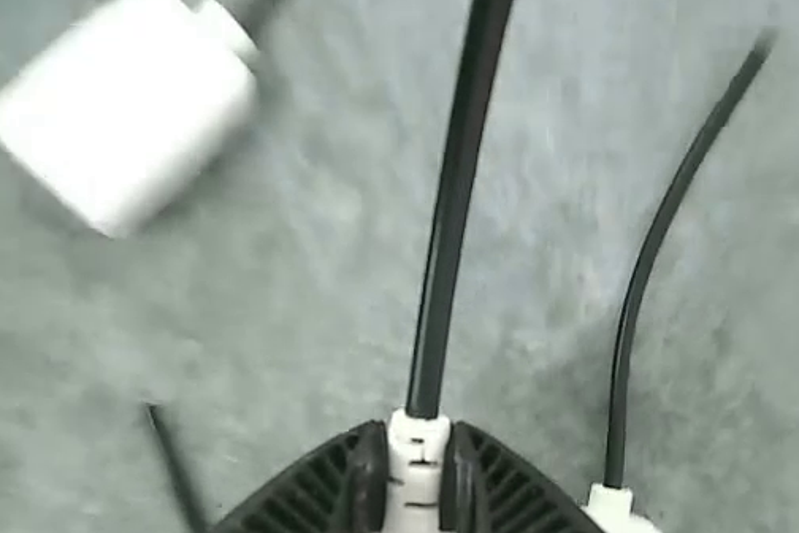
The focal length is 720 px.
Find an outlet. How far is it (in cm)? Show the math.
Location: (119, 100)
Edge pixels: (42, 185), (226, 10)
Span in pixels = √((226 - 42)² + (185 - 10)²) = 254 px
True span ≈ 6.3 cm
Depth = focal length × true span / span in pixels = 720 × 6.3 / 254 = 17.9 cm
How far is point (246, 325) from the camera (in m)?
0.193
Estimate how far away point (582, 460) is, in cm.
21.4
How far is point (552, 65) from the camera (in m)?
0.205
